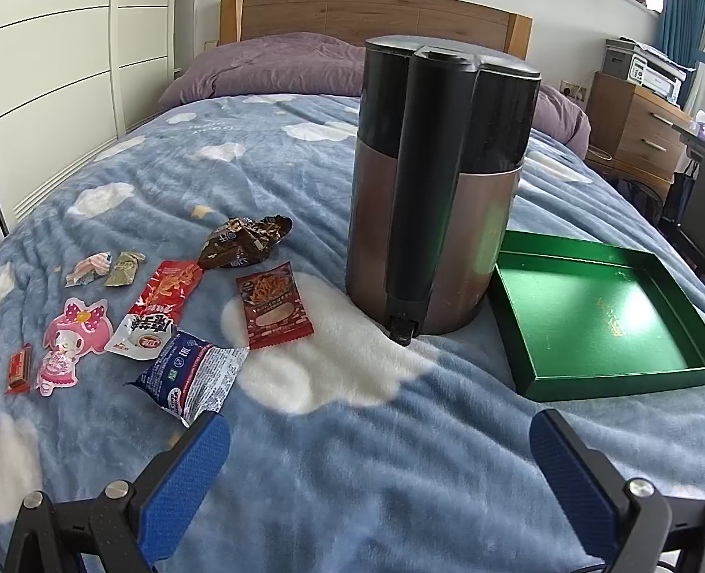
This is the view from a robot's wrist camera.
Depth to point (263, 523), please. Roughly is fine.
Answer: ~18 cm
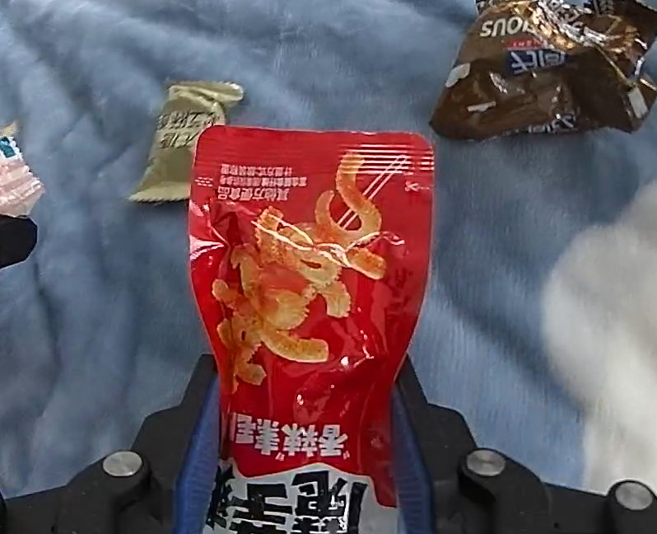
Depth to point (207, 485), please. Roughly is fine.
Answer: ~9 cm
